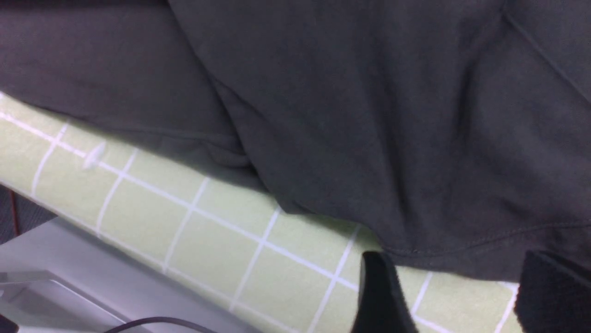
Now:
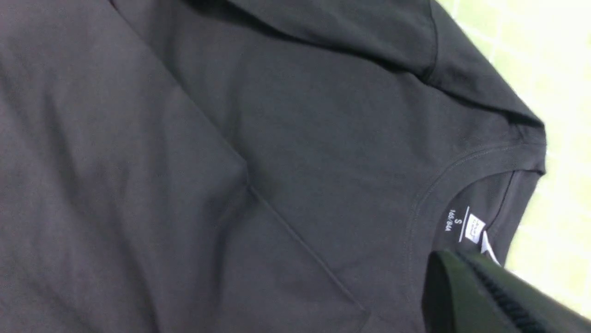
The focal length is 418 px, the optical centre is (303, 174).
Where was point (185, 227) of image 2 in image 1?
[428, 57]
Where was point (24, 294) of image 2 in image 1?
[275, 114]
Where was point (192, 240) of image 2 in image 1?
[435, 72]
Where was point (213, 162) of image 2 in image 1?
out of view
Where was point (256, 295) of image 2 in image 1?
[508, 139]
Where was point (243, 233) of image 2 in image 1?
[494, 68]
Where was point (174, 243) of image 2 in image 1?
[416, 74]
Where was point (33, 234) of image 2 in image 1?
[282, 58]
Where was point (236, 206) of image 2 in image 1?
[487, 37]
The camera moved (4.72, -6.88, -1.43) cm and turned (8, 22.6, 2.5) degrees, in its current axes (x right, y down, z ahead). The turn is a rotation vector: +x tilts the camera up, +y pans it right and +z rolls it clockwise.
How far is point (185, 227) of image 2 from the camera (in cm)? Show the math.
Same point in image 1: (428, 57)
Lens distortion: small
Corrected for the turn = (428, 57) rotated by (-8, -22.6, -2.5) degrees = (255, 120)
Parallax in y = 120 − 227 = -107 px
Pixels from centre = 120 − 174 = -54 px
Depth = (focal length × move down − pixels from centre × move ahead) / parallax = (418 × (-6.88) − (-54) × (-1.43)) / (-107) = (-2875.84 − 77.22) / (-107) = -2953.06 / (-107) = 27.6 cm
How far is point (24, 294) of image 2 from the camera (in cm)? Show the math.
Same point in image 1: (275, 114)
Lens distortion: small
Corrected for the turn = (275, 114) rotated by (-8, -22.6, -2.5) degrees = (95, 175)
Parallax in y = 175 − 294 = -119 px
Pixels from centre = 175 − 174 = 1 px
Depth = (focal length × move down − pixels from centre × move ahead) / parallax = (418 × (-6.88) − 1 × (-1.43)) / (-119) = (-2875.84 − (-1.43)) / (-119) = -2874.41 / (-119) = 24.2 cm
